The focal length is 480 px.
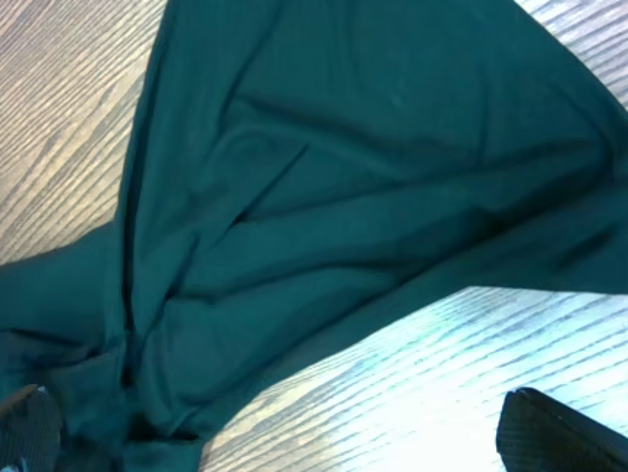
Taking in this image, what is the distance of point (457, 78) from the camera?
12.06 inches

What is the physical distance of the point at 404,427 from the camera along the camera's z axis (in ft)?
1.197

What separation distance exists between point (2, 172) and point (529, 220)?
0.438 metres

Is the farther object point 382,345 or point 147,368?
point 147,368

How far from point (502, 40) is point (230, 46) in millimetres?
180

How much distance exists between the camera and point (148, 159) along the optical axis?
0.366 metres

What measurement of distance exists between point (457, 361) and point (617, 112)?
0.607ft

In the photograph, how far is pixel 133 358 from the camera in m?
0.409

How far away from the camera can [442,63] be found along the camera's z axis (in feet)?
1.006

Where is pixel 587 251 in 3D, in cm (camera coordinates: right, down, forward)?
(16.3, 0.9, 29.5)

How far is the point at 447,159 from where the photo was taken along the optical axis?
1.034 feet

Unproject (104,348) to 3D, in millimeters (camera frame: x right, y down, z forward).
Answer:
(-188, 101, 413)

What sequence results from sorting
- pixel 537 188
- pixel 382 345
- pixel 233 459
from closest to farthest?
1. pixel 537 188
2. pixel 382 345
3. pixel 233 459

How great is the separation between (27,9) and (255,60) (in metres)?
0.211

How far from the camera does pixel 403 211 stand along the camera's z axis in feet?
1.068

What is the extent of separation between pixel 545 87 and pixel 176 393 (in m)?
0.362

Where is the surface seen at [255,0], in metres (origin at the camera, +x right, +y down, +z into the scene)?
(-0.041, -0.163, 0.327)

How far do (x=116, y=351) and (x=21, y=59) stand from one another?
0.265 meters

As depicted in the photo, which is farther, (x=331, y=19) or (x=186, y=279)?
(x=186, y=279)

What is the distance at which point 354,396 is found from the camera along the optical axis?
0.370 metres

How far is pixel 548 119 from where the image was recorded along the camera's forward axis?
0.970 ft

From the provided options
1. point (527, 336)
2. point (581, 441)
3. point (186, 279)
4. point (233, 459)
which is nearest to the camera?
point (581, 441)
